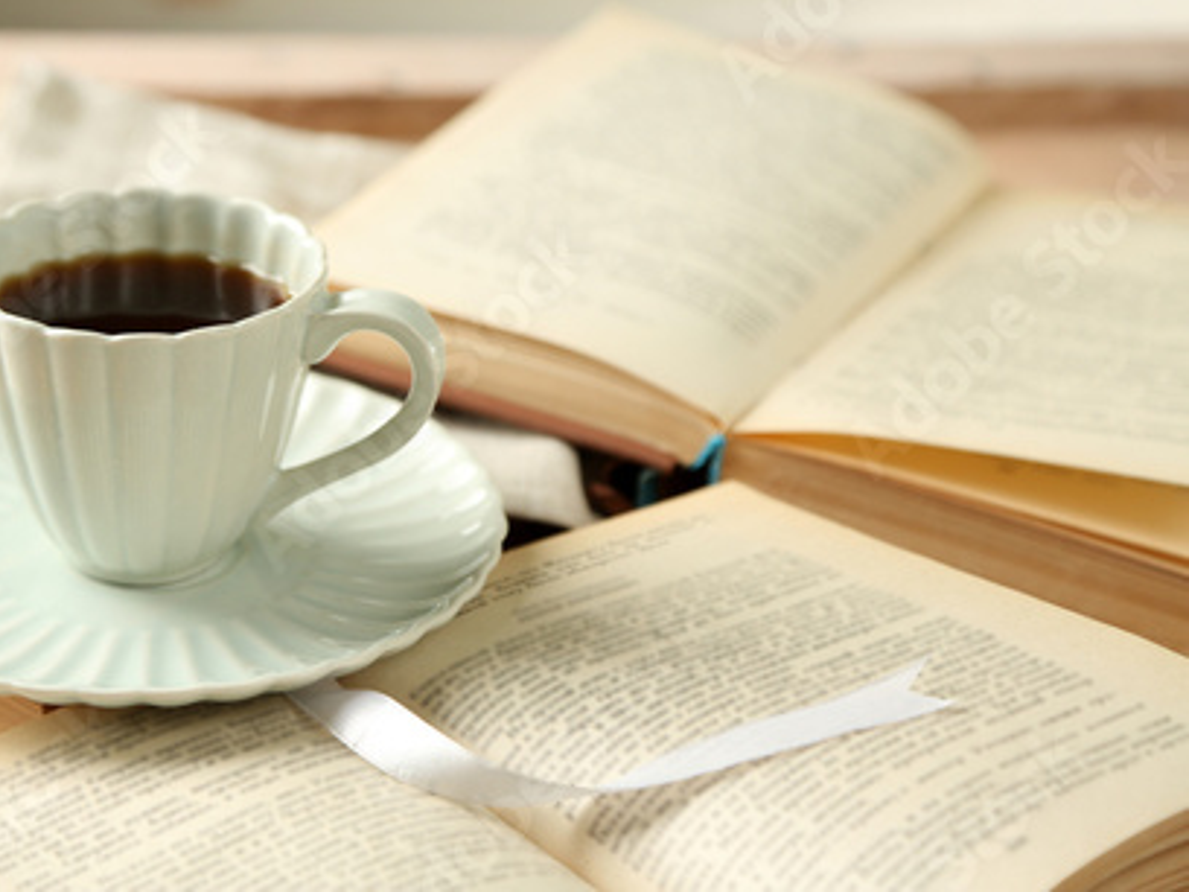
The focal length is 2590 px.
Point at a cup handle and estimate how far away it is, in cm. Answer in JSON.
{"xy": [409, 412], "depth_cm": 52.5}
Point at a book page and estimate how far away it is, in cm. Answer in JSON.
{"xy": [662, 208], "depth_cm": 65.4}
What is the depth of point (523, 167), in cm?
67.3
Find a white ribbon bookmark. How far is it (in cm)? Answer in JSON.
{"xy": [511, 788], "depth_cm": 47.2}
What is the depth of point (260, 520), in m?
0.543
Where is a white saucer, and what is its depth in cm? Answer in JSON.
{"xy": [115, 645], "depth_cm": 50.0}
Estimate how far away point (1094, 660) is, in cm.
50.4
